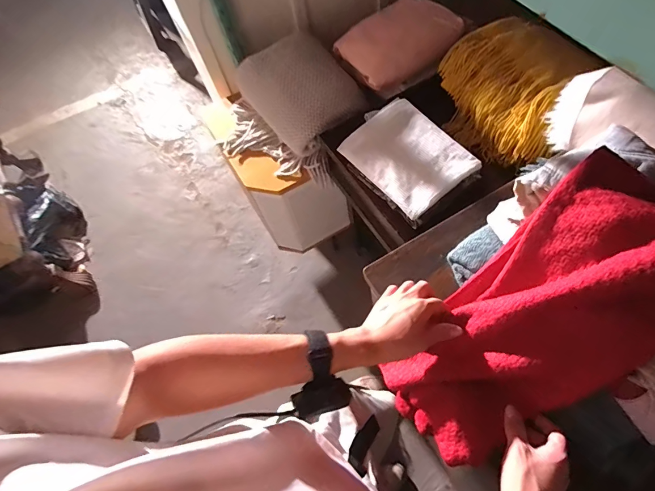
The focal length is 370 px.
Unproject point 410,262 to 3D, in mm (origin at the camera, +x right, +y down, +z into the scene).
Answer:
(150, 31, 644)

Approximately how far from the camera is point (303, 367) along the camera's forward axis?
43.8 centimetres

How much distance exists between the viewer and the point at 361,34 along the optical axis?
3.898 ft

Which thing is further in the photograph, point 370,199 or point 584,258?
point 370,199

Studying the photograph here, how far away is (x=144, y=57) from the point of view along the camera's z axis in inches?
94.30

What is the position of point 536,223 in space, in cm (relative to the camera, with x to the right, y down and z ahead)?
(27.6, -2.9, 46.0)

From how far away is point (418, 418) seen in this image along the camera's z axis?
2.075ft

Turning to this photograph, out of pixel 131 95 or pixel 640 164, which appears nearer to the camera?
pixel 640 164

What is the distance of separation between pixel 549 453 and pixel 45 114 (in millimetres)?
2655

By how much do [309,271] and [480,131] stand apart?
41.53 inches

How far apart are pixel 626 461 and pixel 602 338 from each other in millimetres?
1693

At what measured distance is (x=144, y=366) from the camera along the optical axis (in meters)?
0.380

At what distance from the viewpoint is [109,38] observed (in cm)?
223.4

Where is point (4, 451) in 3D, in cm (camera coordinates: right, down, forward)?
(-15.2, 9.8, 19.6)

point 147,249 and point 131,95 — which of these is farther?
point 131,95

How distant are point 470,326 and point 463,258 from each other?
0.419 ft

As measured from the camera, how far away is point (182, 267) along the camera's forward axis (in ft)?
6.192

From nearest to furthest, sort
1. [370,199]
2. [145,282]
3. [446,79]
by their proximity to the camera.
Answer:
1. [446,79]
2. [370,199]
3. [145,282]

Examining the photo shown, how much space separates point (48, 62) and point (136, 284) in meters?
1.390

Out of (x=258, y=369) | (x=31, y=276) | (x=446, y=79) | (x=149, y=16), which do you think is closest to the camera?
(x=258, y=369)

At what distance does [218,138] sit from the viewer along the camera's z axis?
126.0cm

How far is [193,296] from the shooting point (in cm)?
182.6

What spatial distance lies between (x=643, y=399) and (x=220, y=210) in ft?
6.171
